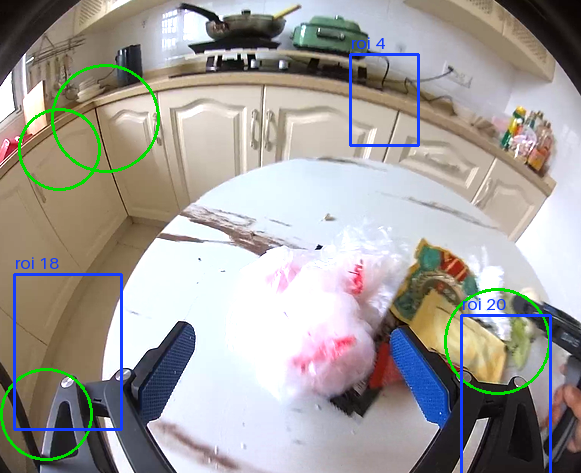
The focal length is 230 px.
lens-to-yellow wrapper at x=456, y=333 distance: 16.8 cm
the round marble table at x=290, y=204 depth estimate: 29.1 cm
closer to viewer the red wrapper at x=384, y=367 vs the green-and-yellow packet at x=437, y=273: The red wrapper
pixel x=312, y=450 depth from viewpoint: 11.3 cm
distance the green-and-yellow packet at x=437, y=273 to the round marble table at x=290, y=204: 18.7 cm
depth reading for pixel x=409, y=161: 71.9 cm
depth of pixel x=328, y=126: 69.7 cm
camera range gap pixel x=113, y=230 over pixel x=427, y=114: 41.9 cm
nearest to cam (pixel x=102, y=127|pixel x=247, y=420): Pixel x=247, y=420
